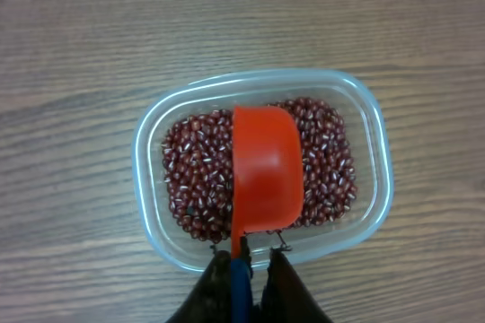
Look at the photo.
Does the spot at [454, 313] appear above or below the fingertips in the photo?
below
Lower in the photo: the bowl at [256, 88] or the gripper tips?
the gripper tips
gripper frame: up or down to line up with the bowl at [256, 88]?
up
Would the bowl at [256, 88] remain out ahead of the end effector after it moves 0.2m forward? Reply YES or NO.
NO
